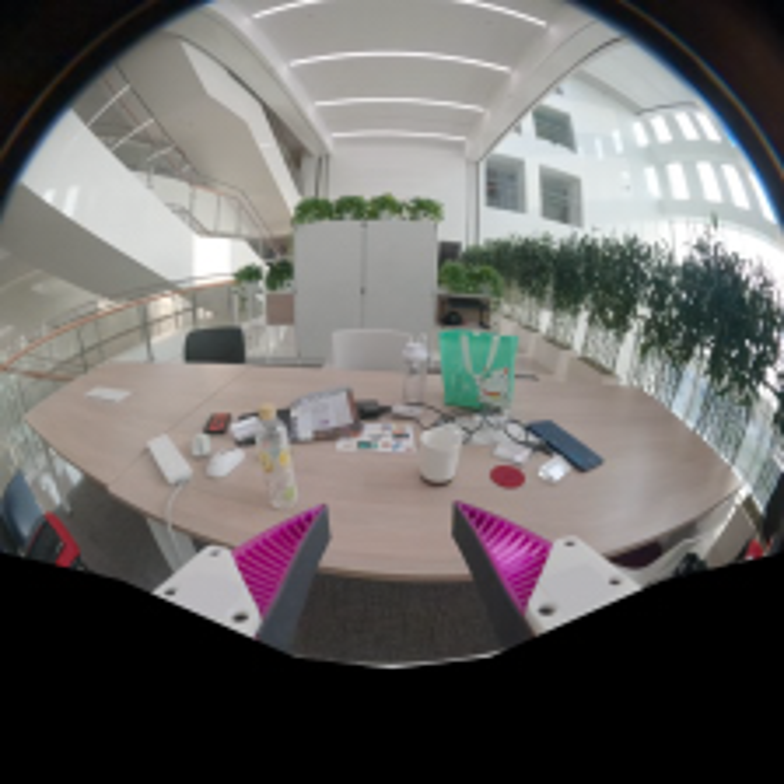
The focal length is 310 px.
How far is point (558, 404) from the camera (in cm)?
109.7
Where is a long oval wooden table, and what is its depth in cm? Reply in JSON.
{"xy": [351, 512], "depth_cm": 58.4}
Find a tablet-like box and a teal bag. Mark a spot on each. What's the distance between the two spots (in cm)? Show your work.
Tablet-like box: at (323, 414), depth ≈ 92.8 cm
Teal bag: at (481, 365), depth ≈ 97.7 cm
Offset in the image plane ≈ 52.7 cm
Depth offset = 97.7 − 92.8 = 4.9 cm
Straight-line distance = √(offset in the image plane² + depth offset²) = √(52.7² + 4.9²) = 52.9 cm
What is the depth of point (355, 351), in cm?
145.6
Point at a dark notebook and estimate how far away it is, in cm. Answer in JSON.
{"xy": [561, 446], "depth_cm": 78.7}
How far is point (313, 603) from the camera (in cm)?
102.3
